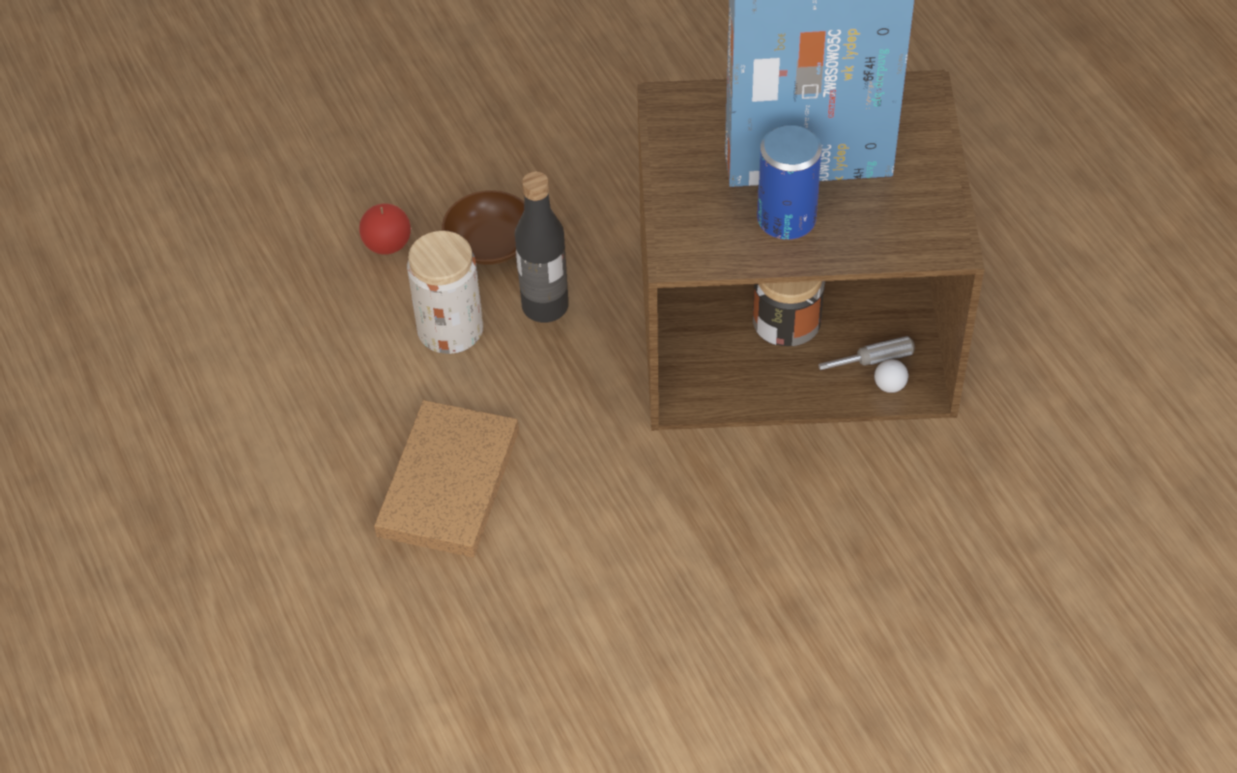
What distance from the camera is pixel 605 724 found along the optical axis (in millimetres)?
2317

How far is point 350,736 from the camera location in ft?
7.594

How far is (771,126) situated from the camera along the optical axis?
7.635 feet

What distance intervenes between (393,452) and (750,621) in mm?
482

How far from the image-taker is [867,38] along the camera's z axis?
7.312ft

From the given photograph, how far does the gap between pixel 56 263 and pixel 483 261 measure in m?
0.557

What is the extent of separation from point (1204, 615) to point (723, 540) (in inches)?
21.61

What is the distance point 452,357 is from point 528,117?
0.414 metres

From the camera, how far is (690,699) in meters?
2.333

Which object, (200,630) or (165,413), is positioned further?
(165,413)

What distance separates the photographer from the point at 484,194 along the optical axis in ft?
8.989

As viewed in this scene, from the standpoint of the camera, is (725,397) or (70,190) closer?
(725,397)

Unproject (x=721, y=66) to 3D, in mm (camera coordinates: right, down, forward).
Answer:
(142, -441, 2910)

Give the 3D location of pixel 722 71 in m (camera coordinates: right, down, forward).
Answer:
(0.143, -0.432, 2.904)

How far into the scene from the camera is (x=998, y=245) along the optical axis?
106.63 inches

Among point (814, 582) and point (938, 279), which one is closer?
point (814, 582)

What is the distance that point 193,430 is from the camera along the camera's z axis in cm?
256.4
